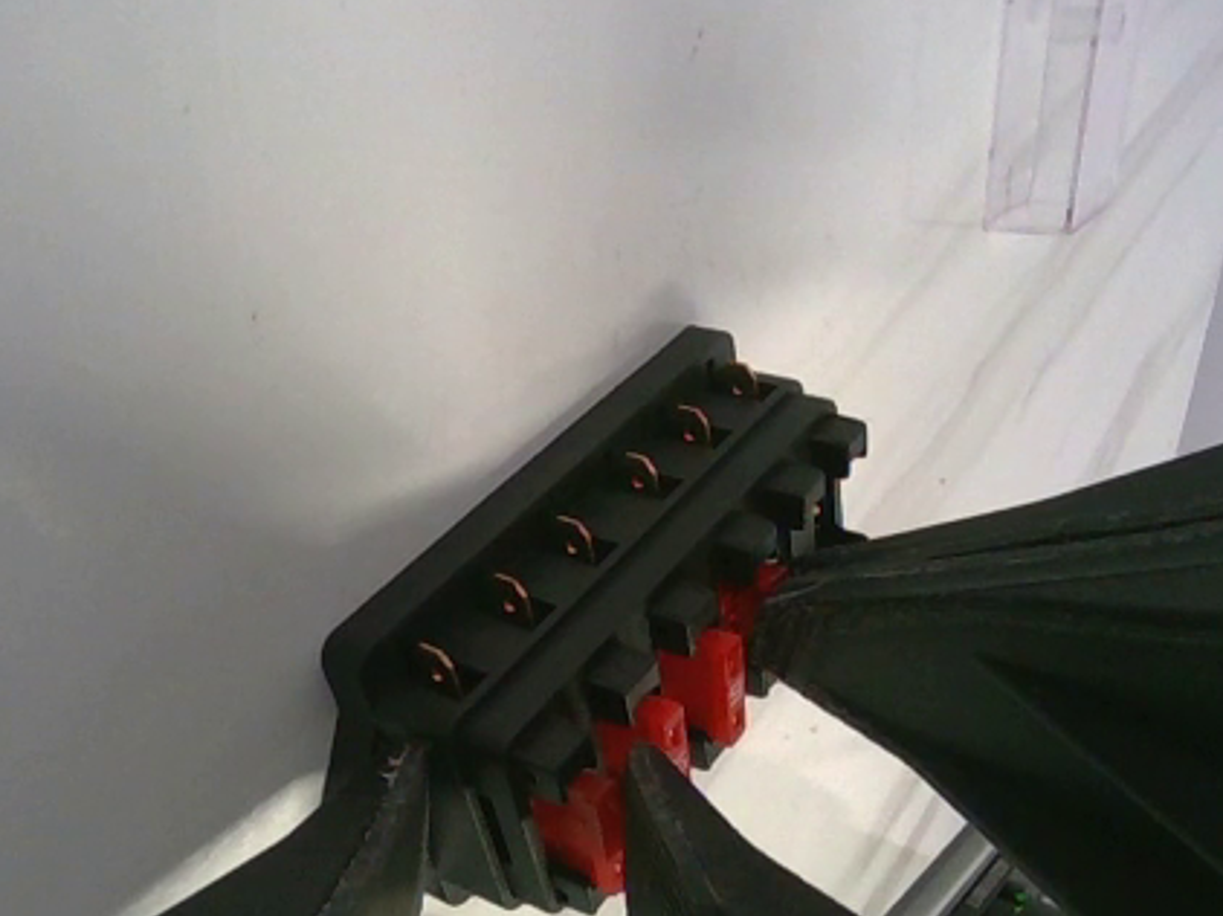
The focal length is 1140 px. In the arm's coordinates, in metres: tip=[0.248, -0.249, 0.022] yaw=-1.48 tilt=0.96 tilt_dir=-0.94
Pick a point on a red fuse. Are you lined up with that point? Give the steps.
Red fuse: at (705, 679)
Where the gripper would land, going straight down: (474, 756)
Offset right in the image: about 0.033 m
Offset up in the image: about 0.002 m
Image right, in the arm's axes = (cos(yaw), sin(yaw)) = (cos(-1.48), sin(-1.48)) = (0.091, -0.996)
Image up, in the arm's axes = (-sin(yaw), cos(yaw)) = (0.996, 0.091)
Move = offset right * image right + offset up * image up = 0.033 * (0.091, -0.996) + 0.002 * (0.996, 0.091) = (0.005, -0.033) m
Goal = tip + move = (0.248, -0.249) + (0.005, -0.033) = (0.253, -0.282) m
Length of the move = sqrt(0.005^2 + (-0.033)^2) = 0.033 m
Lined up (within 0.02 m)? 0.033 >= 0.02, so no
